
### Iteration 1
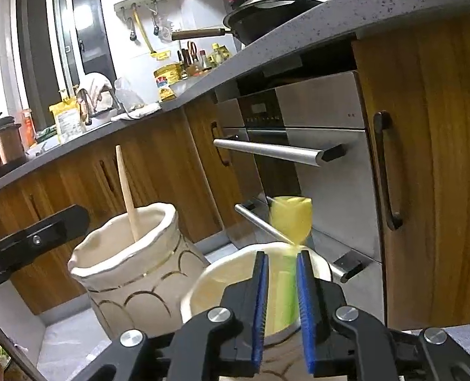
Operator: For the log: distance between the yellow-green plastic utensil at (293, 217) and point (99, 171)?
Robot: about 121.7 cm
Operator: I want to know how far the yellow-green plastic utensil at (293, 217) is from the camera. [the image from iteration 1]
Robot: about 15.5 cm
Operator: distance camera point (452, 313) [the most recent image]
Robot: about 26.4 cm

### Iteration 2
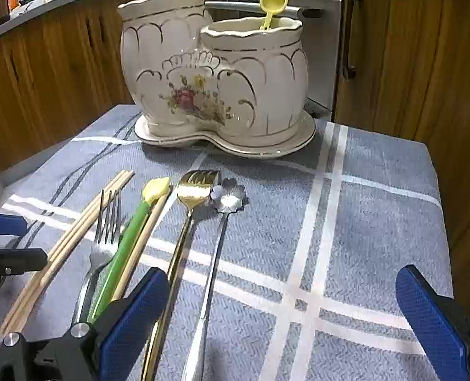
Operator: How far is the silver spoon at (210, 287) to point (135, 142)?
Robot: about 20.4 cm
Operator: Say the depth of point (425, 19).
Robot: about 23.9 cm
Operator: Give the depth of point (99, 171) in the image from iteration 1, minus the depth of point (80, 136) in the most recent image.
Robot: 83.6 cm
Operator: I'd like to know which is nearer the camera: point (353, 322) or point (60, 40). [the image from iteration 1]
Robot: point (353, 322)
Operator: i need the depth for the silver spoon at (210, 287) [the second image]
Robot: about 16.7 cm
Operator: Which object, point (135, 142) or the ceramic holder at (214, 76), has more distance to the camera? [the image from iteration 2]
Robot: point (135, 142)
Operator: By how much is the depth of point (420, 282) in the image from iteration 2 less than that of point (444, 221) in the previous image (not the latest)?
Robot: 16.7 cm
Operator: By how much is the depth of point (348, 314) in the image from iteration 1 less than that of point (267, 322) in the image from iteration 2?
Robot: 7.2 cm
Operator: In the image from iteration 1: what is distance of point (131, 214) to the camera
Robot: about 20.1 cm
